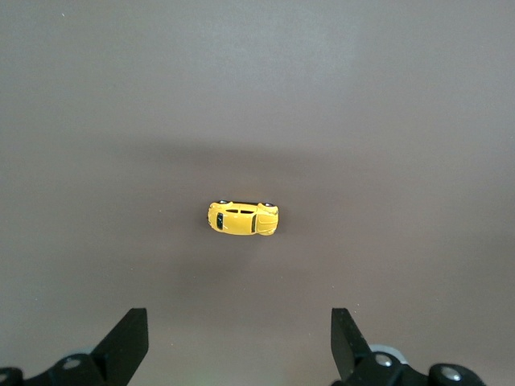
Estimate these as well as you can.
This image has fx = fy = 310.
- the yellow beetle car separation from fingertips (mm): 284
